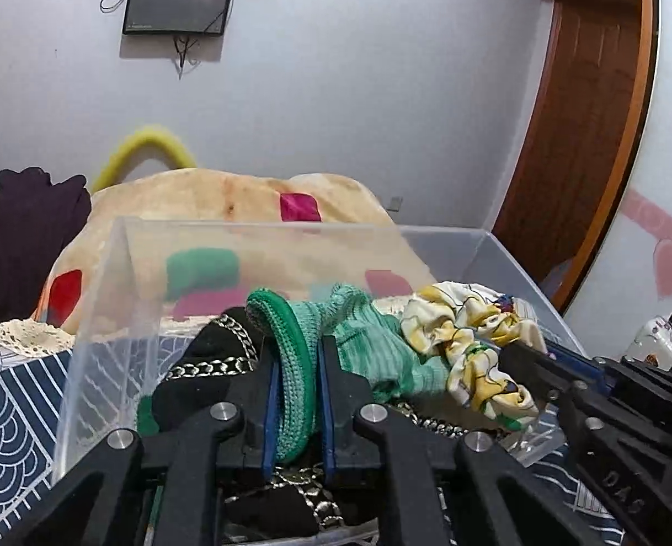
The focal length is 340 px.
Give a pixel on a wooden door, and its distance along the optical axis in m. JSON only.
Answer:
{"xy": [579, 127], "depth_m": 1.514}

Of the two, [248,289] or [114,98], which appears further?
[114,98]

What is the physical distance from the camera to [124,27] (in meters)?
0.807

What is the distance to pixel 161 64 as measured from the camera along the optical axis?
1.008m

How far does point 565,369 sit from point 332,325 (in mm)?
105

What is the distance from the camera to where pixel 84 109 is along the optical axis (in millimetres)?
957

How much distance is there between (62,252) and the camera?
0.437 m

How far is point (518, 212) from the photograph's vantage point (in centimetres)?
204.6

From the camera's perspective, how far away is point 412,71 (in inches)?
56.74

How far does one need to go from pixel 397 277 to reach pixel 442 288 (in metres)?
0.075

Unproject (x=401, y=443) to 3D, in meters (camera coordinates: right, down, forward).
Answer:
(0.016, 0.039, 0.070)

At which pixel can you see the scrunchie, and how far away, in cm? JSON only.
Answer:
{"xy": [474, 342], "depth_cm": 14.3}

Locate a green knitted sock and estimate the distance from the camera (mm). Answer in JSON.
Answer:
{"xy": [287, 347], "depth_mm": 101}

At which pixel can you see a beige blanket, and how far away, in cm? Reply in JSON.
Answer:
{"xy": [220, 198], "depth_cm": 61.4}

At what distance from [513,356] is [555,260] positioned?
2083 millimetres

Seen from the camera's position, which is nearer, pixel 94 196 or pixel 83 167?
pixel 94 196

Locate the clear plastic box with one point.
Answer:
(105, 314)

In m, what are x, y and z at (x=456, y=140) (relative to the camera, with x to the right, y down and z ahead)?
(0.713, -0.759, 1.791)

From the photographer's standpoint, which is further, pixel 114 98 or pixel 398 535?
pixel 114 98

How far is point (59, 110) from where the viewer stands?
0.901 m

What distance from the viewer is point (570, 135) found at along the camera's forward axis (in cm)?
158.9

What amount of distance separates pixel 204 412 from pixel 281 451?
0.026 m
